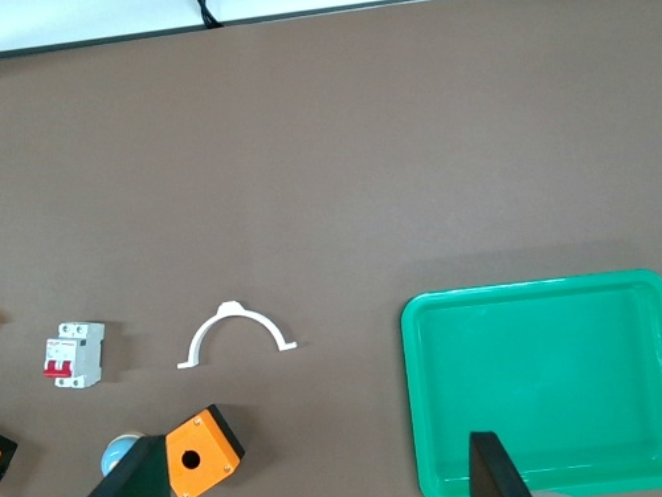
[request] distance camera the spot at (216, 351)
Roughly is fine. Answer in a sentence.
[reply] Relative to the camera, the spot at (216, 351) sits at a depth of 66 cm.
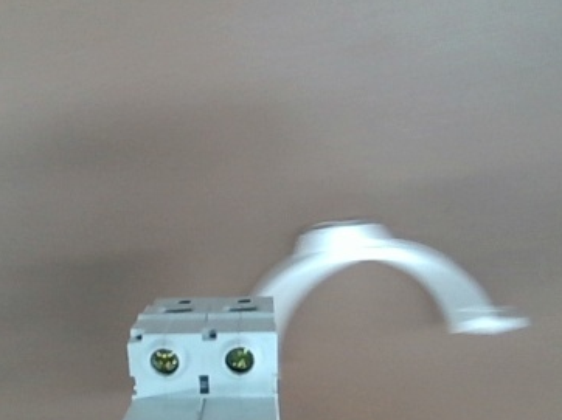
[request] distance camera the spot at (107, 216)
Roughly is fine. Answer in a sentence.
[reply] Relative to the camera, the spot at (107, 216) sits at a depth of 31 cm.
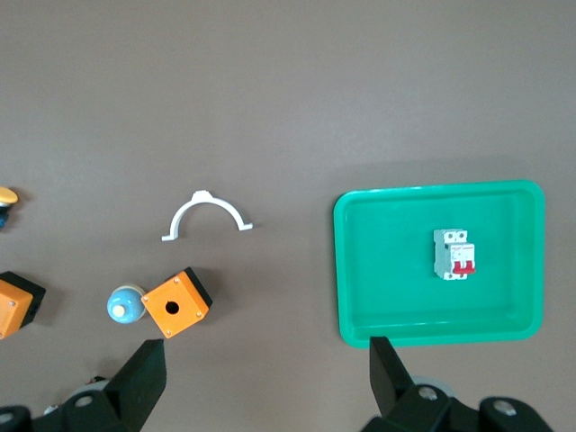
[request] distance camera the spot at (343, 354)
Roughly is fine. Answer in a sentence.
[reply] Relative to the camera, the spot at (343, 354) sits at a depth of 61 cm.
